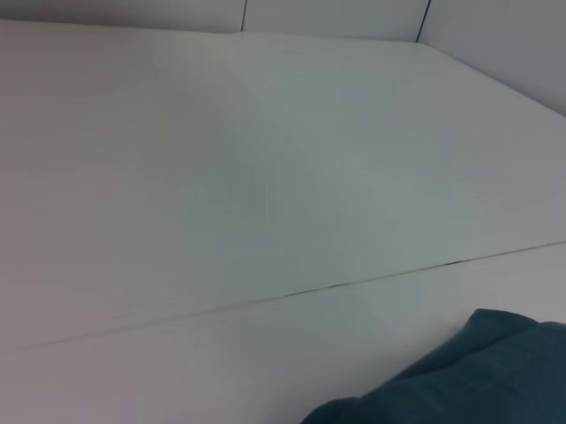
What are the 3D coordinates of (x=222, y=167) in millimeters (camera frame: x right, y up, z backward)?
(-49, 43, -481)

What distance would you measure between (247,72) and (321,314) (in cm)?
45.6

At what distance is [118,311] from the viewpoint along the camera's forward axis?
1.019 feet

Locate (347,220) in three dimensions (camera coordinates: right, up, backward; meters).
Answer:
(0.058, -0.004, -0.445)

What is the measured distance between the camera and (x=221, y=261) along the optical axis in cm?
36.8

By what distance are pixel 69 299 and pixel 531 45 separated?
830mm

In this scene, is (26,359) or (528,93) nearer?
(26,359)

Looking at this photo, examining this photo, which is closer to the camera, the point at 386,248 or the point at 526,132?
the point at 386,248

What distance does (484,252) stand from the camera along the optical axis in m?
0.445

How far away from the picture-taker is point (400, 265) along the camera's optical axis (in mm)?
405

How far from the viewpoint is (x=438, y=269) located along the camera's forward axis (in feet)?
1.344

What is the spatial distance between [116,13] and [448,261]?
598mm

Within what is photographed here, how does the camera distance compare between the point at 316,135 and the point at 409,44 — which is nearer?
the point at 316,135

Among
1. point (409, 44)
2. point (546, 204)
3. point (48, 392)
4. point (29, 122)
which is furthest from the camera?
point (409, 44)

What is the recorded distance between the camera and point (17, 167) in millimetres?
419

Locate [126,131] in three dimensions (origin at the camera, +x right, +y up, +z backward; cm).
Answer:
(-14.1, 7.9, -50.5)

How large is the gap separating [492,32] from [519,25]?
0.174 feet

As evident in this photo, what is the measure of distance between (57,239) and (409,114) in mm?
489

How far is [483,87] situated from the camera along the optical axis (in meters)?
0.872

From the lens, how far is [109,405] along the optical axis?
259 mm

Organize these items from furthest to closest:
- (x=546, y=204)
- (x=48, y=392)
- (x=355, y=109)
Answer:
1. (x=355, y=109)
2. (x=546, y=204)
3. (x=48, y=392)

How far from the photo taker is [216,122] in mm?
561

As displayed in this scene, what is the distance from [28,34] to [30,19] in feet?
0.201
